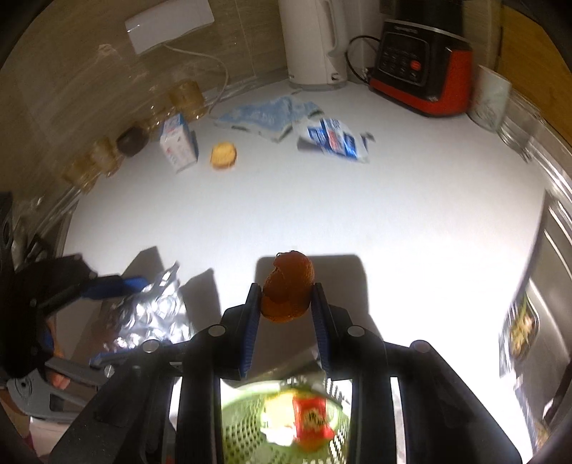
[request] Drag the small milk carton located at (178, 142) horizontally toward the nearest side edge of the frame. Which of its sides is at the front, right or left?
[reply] left
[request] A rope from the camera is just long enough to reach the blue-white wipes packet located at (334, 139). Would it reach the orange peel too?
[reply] yes
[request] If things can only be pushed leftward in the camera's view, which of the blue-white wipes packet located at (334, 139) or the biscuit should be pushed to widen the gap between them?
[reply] the biscuit
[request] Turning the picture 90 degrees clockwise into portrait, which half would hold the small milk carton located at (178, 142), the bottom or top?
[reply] top
